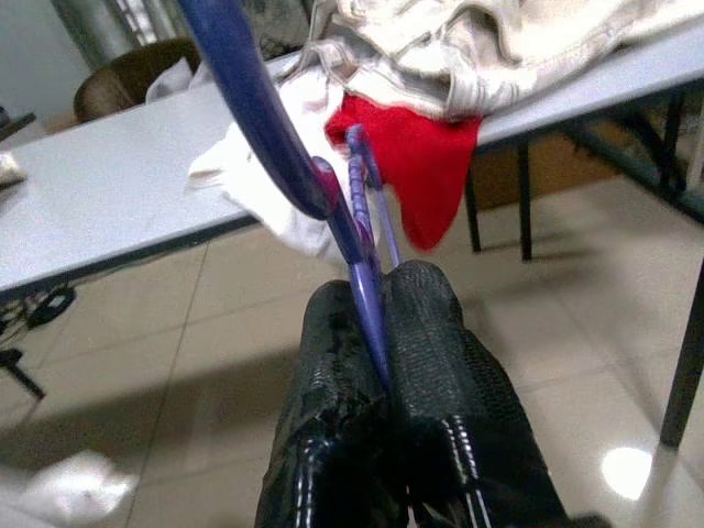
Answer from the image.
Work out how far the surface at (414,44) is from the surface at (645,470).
83.6 centimeters.
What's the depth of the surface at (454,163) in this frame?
36.4 centimeters.
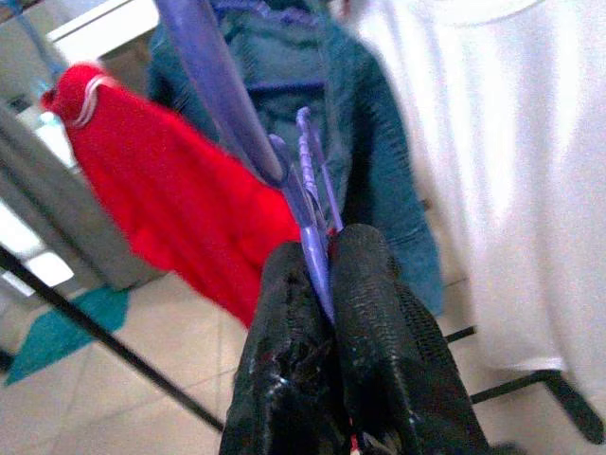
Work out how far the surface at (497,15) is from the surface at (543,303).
49.9 centimeters.
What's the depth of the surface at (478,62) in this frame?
45.5 centimeters.
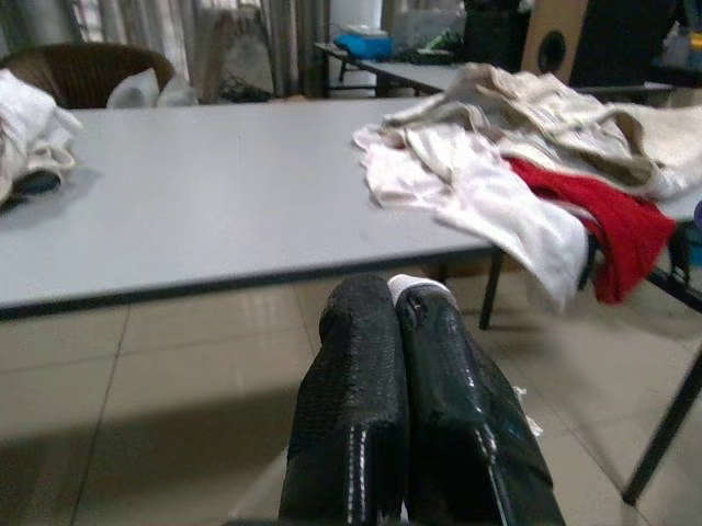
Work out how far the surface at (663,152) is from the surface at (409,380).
62.9 centimeters.
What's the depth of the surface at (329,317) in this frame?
8.5 centimeters.
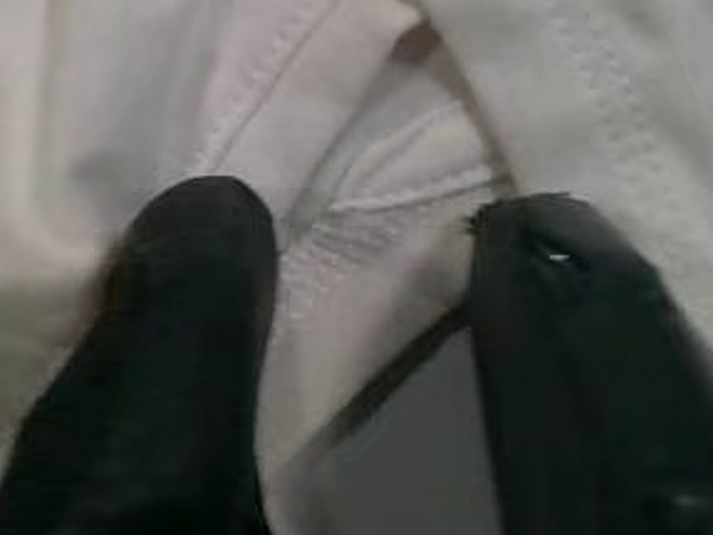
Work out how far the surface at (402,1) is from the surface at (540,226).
3.4 centimeters.
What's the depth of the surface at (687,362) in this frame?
7.3 centimeters.
